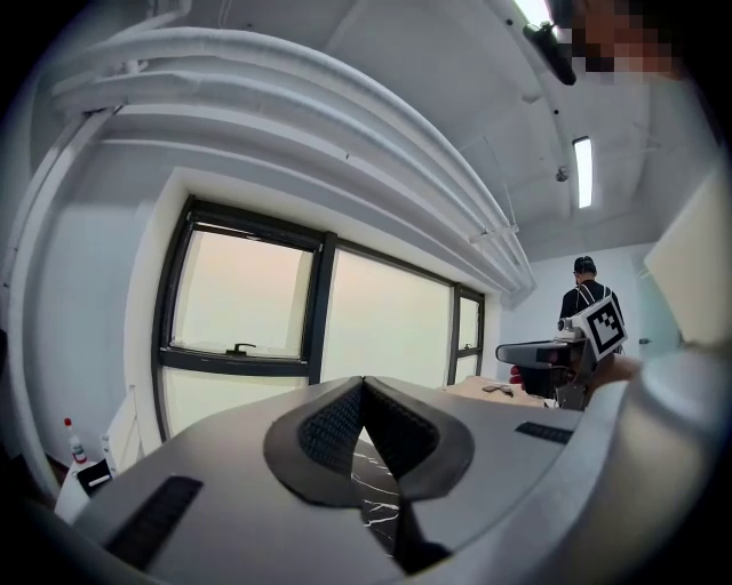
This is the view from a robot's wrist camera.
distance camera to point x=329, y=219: 3.2 ft.
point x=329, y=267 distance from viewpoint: 3.6 ft.
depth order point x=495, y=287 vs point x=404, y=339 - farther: Point x=495, y=287.
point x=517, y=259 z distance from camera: 5.4 ft.
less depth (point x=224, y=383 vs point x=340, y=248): Point x=224, y=383.
